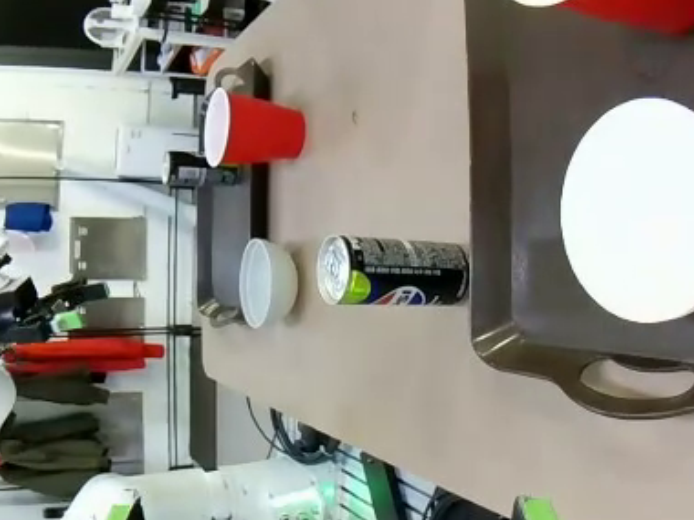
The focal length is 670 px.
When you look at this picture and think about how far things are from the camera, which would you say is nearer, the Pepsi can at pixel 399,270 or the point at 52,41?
Looks like the Pepsi can at pixel 399,270.

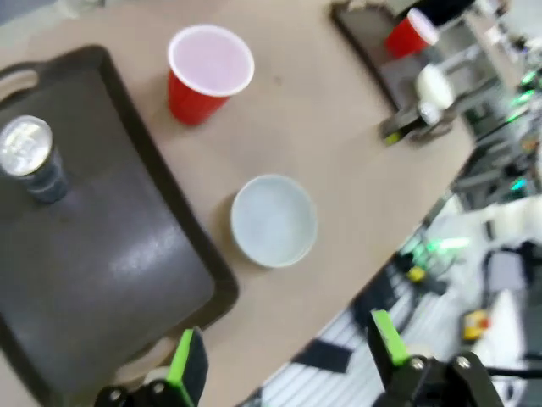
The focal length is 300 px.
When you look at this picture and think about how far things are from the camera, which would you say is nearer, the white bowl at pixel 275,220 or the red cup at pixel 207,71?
Looks like the red cup.

